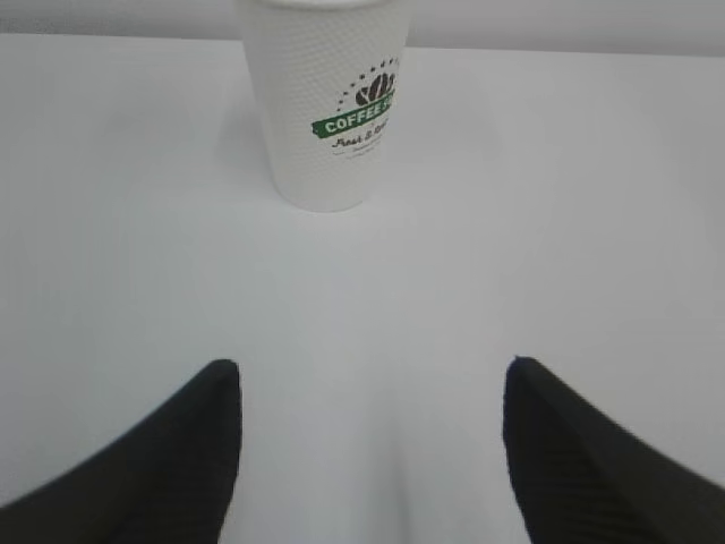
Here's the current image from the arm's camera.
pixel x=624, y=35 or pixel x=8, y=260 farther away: pixel x=624, y=35
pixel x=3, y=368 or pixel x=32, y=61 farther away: pixel x=32, y=61
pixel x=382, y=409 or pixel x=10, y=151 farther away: pixel x=10, y=151
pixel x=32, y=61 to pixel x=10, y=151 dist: 10.9 centimetres
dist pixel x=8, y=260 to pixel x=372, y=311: 17.1 centimetres
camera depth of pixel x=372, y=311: 25.4 centimetres
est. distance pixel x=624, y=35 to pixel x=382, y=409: 40.5 centimetres
